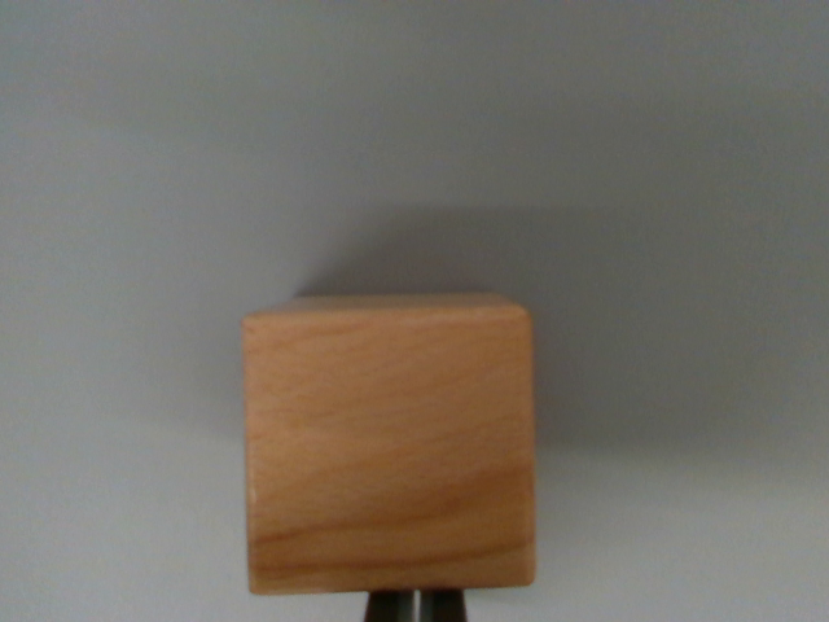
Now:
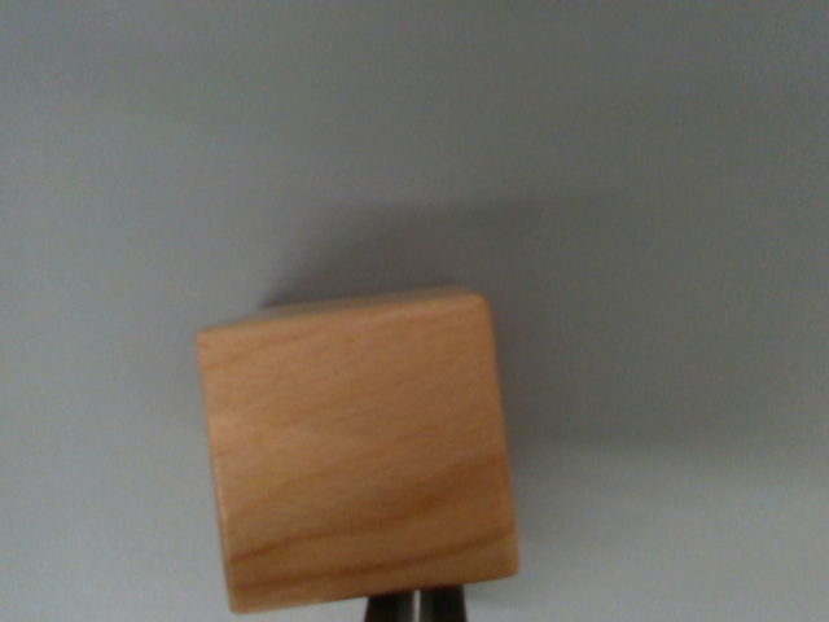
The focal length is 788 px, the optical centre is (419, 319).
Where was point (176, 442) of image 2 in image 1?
[206, 169]
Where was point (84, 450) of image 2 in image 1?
[113, 176]
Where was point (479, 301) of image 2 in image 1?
moved
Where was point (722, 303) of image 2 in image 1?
[763, 21]
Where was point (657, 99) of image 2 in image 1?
out of view
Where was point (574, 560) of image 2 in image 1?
[610, 292]
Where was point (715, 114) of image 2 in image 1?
out of view
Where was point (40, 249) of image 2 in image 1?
out of view
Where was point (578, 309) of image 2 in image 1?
[616, 27]
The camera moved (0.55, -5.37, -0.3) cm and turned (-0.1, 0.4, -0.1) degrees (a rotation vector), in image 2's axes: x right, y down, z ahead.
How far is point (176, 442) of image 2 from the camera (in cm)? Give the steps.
In image 1: (206, 169)
Lens distortion: small
Without the rotation = (206, 169) rotated by (0.1, -0.4, 0.1) degrees = (200, 167)
Disparity in y = 167 − 442 = -275 px
Pixels from centre = 167 − 319 = -152 px
Depth = (focal length × move down − pixels from centre × move ahead) ÷ disparity = (788 × (-5.37) − (-152) × (-0.3)) ÷ (-275) = (-4231.56 − 45.6) ÷ (-275) = -4277.16 ÷ (-275) = 15.6 cm
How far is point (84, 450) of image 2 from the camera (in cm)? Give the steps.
In image 1: (113, 176)
Lens distortion: small
Without the rotation = (113, 176) rotated by (0.1, -0.4, 0.1) degrees = (107, 174)
Disparity in y = 174 − 450 = -276 px
Pixels from centre = 174 − 319 = -145 px
Depth = (focal length × move down − pixels from centre × move ahead) ÷ disparity = (788 × (-5.37) − (-145) × (-0.3)) ÷ (-276) = (-4231.56 − 43.5) ÷ (-276) = -4275.06 ÷ (-276) = 15.5 cm
